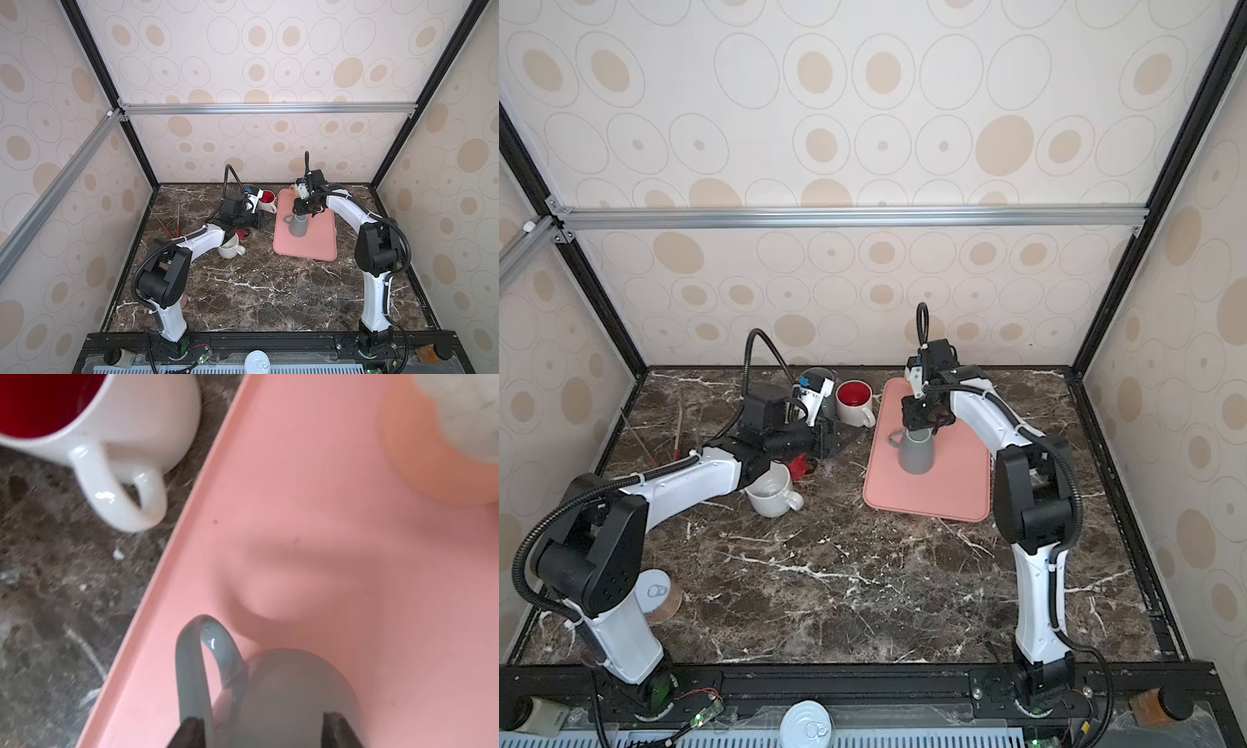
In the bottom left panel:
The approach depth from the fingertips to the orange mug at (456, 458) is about 5.8 centimeters.
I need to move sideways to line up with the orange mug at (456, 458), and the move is 7.1 centimeters right.
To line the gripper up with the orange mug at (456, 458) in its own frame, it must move 6.0 centimeters up.
